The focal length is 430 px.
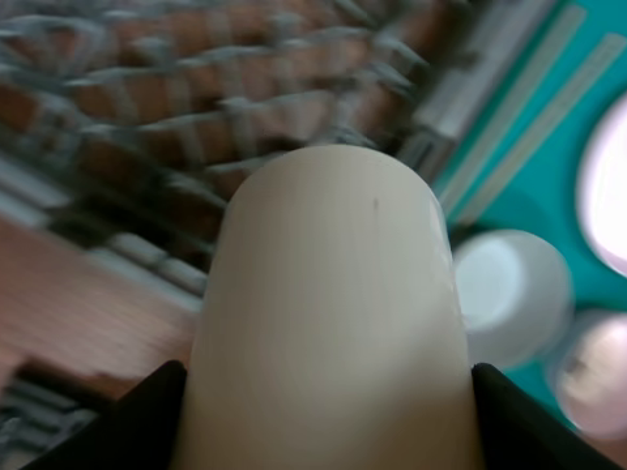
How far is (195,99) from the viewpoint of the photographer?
310 mm

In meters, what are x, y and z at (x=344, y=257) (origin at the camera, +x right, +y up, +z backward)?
(0.006, -0.005, -0.084)

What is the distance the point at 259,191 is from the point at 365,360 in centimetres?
5.2

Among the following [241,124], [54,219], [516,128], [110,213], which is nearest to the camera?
[54,219]

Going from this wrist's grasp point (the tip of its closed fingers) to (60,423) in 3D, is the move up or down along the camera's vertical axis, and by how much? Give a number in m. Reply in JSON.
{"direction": "down", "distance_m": 0.114}

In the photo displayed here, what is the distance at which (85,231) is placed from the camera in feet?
0.802

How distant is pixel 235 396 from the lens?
7.3cm

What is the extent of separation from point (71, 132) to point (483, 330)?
375mm

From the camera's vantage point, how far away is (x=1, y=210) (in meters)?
0.222

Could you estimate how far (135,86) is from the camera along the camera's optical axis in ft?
0.986

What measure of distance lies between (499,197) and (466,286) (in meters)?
0.083

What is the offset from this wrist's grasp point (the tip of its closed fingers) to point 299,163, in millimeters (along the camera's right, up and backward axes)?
(-5, 52, -10)

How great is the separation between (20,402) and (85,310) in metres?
0.085

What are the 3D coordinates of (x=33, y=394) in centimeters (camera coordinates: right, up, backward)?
(-21.8, -12.5, -33.4)

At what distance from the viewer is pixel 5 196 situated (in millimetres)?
226

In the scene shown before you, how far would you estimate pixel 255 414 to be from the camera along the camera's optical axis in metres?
0.069

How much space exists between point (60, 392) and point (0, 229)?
0.135 meters

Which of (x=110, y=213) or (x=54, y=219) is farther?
(x=110, y=213)

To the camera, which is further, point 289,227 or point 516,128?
point 516,128

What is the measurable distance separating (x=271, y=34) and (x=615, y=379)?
1.504 ft

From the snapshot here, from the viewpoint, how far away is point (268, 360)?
74 millimetres

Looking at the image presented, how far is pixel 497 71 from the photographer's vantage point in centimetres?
23.9

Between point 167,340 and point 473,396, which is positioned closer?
point 473,396

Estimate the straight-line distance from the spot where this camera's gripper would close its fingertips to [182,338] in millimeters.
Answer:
290

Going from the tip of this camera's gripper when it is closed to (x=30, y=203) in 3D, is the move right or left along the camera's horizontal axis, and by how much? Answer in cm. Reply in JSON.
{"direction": "left", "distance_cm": 15.7}

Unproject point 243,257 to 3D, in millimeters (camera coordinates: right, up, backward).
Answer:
(-15, -5, -92)

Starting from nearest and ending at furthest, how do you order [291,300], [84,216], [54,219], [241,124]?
1. [291,300]
2. [54,219]
3. [84,216]
4. [241,124]
